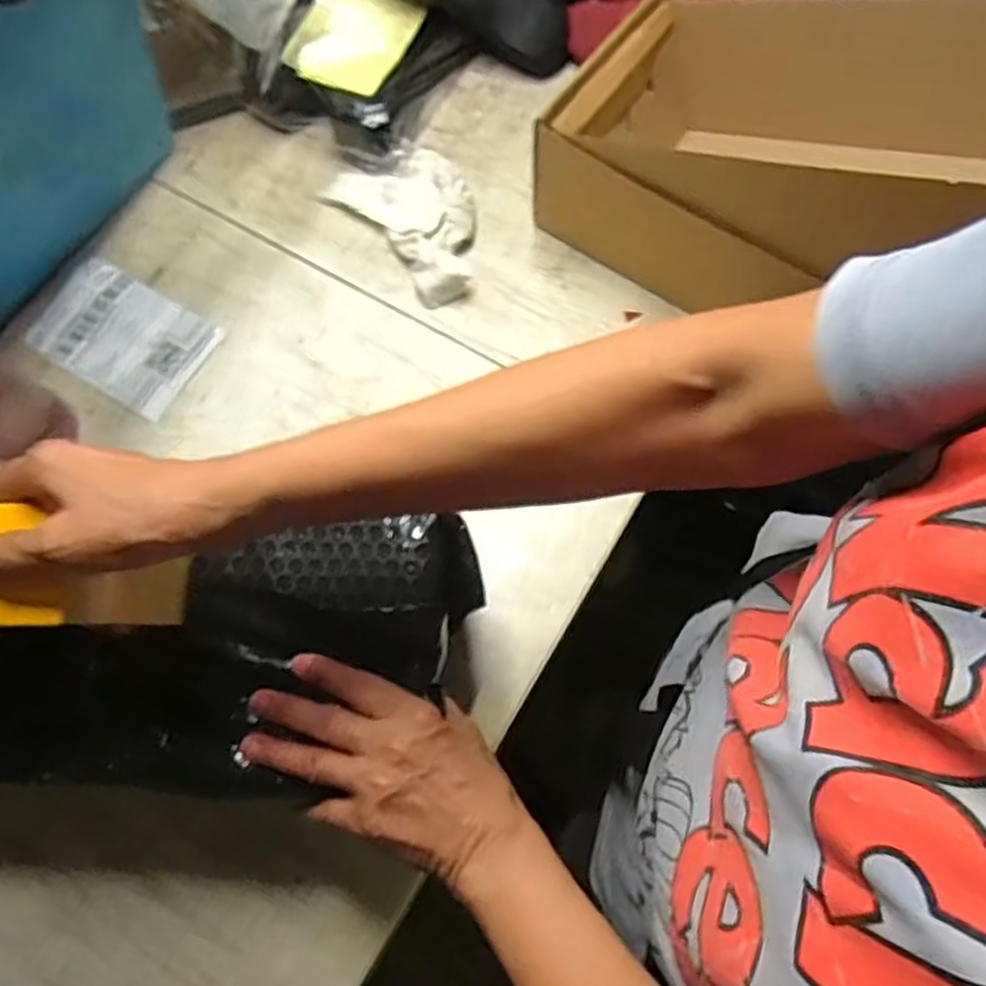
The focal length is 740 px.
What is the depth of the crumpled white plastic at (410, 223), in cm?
65.2
